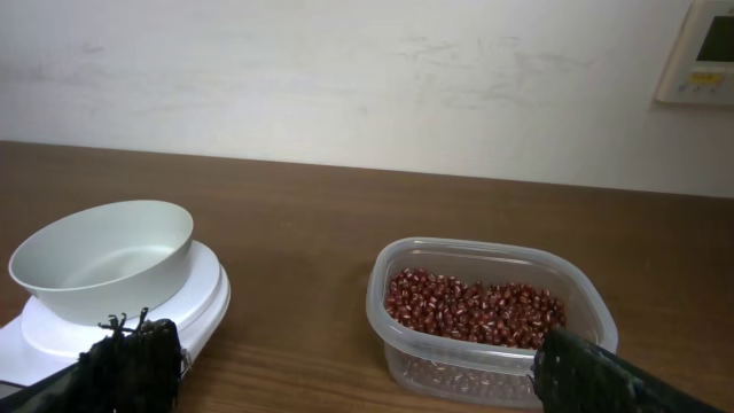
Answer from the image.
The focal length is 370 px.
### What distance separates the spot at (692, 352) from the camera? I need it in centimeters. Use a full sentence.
Relative to the camera, the spot at (692, 352) sits at a depth of 31.2 cm.

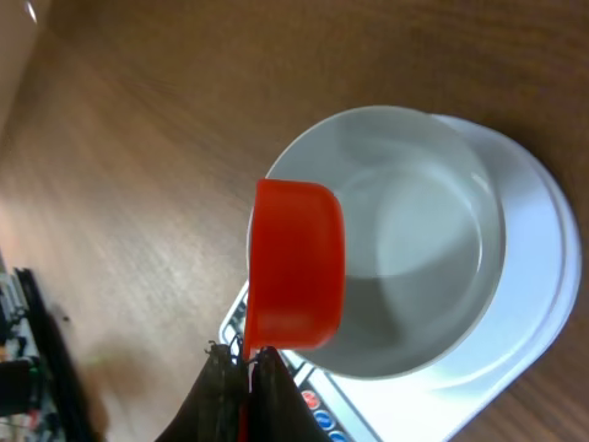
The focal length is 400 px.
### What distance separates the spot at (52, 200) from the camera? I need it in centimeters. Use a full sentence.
Relative to the camera, the spot at (52, 200) sits at a depth of 56.5 cm.

